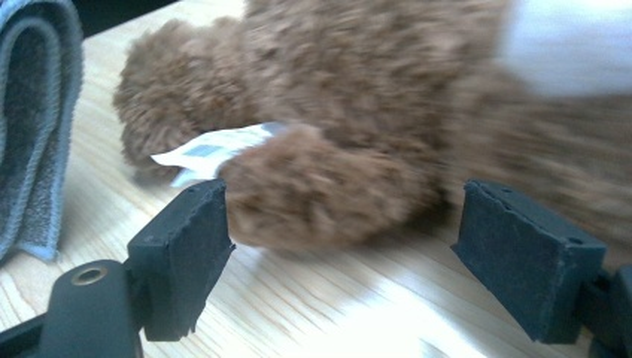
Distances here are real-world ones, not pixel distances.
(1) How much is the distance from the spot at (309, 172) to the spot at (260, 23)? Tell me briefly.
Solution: roughly 8.9cm
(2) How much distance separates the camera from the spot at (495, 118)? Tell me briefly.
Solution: The spot at (495, 118) sits about 10.7cm away.
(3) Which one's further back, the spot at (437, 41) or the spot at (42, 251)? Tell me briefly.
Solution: The spot at (42, 251) is the farther one.
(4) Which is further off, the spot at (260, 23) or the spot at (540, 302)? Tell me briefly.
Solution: I think the spot at (260, 23).
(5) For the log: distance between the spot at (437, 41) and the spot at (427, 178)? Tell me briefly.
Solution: Somewhere around 5.3cm.
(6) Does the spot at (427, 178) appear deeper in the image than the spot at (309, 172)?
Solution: yes
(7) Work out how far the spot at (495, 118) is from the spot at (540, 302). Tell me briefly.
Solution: 6.1cm or so.
